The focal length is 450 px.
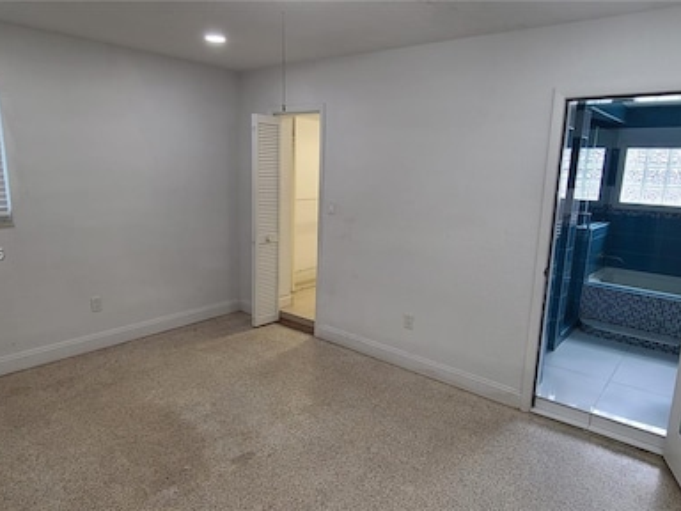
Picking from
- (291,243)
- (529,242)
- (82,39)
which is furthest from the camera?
(291,243)

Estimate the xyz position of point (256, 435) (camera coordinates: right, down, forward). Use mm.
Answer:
(-477, 1020, 2550)

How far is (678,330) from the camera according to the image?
3.86 m

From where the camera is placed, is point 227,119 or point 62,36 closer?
point 62,36

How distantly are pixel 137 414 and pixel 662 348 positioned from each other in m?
4.09

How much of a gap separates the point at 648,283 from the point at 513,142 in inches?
123

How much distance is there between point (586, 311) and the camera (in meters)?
4.27

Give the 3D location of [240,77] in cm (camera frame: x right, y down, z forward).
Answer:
(-95, -169, 427)

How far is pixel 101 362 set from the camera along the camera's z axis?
3.44 metres

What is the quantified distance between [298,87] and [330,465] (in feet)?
9.60

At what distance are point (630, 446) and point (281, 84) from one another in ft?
12.0

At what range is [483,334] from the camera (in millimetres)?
3030

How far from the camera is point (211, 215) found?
14.1 ft

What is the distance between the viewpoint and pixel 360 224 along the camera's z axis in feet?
11.8

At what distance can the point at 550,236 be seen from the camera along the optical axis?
8.77 ft

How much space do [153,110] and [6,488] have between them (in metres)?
2.79

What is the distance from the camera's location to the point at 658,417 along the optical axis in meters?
2.75

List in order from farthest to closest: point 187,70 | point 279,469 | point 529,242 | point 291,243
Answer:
point 291,243, point 187,70, point 529,242, point 279,469

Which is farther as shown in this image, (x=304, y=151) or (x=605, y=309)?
(x=304, y=151)

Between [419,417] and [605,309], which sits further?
[605,309]

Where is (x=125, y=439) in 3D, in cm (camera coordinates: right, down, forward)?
(-119, 101, 248)

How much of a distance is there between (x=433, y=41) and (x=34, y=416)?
3407 millimetres

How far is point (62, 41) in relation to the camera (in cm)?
315
